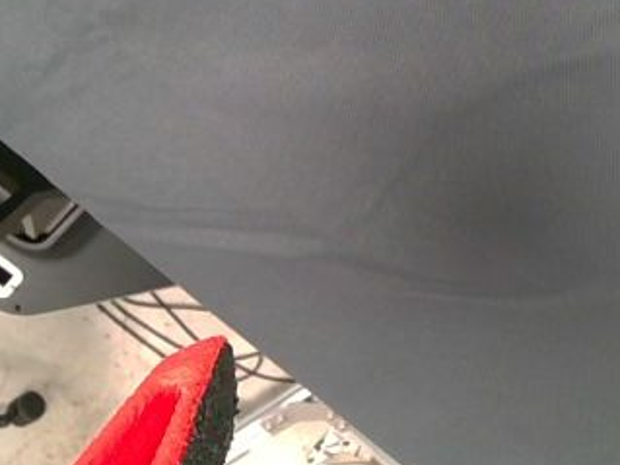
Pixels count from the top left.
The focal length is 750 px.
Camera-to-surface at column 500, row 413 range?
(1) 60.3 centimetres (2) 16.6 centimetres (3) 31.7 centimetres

3

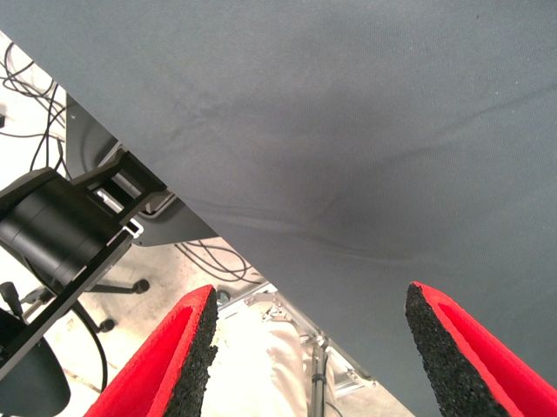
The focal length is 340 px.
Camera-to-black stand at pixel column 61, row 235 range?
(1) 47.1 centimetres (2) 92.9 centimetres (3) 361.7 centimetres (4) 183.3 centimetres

1

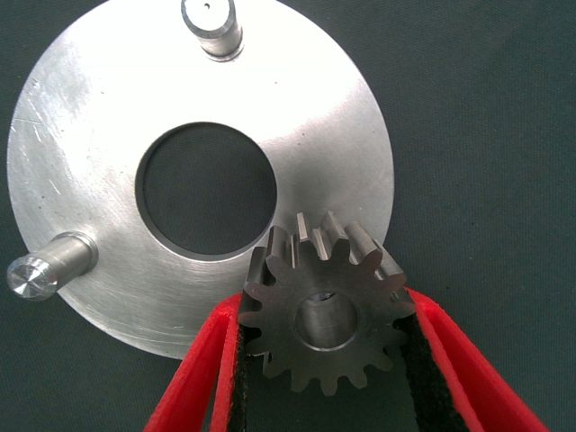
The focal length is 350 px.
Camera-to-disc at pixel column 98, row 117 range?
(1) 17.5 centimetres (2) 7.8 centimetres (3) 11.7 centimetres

3

